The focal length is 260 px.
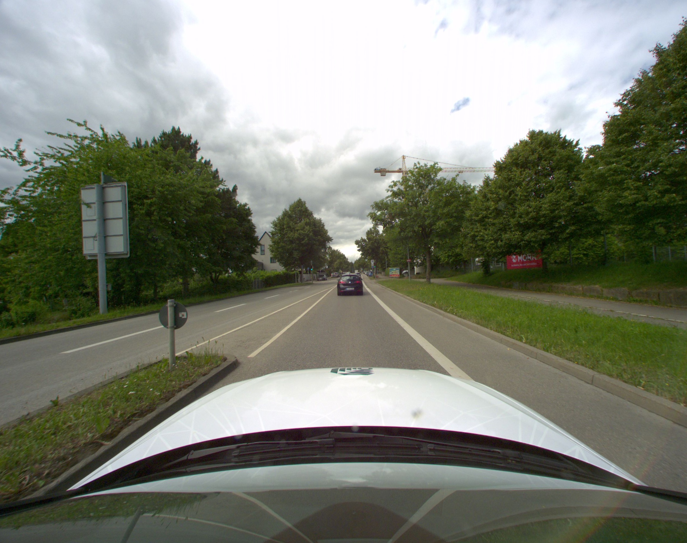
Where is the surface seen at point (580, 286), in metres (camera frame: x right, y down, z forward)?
(12.85, 0.90, 14.22)

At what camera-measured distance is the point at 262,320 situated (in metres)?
8.33

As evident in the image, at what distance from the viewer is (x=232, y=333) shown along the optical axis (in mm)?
6572

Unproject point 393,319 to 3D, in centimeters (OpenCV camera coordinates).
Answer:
(141, 153, 804)

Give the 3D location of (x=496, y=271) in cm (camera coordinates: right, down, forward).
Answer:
(1549, 14, 2693)

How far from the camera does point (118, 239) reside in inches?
470

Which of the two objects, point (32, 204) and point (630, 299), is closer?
point (630, 299)

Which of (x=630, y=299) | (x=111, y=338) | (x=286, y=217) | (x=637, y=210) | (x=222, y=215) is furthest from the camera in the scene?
(x=286, y=217)

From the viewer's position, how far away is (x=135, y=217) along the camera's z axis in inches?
613

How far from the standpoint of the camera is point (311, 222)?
125ft

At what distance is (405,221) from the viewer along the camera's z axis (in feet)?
71.9

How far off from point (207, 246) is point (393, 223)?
1708 centimetres

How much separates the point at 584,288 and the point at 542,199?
555 cm

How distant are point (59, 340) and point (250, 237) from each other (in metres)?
23.8

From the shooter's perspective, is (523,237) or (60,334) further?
(523,237)

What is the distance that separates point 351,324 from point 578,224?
1808 cm

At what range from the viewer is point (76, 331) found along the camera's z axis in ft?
27.8

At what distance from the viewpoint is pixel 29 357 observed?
5534 mm

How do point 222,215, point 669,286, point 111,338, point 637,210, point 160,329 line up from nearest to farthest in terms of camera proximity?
point 111,338 → point 160,329 → point 637,210 → point 669,286 → point 222,215

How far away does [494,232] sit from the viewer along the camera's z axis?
17.6m

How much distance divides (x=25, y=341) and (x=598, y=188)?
20.8 m

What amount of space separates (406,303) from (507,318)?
5.74m

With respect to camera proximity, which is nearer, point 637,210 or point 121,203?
point 637,210
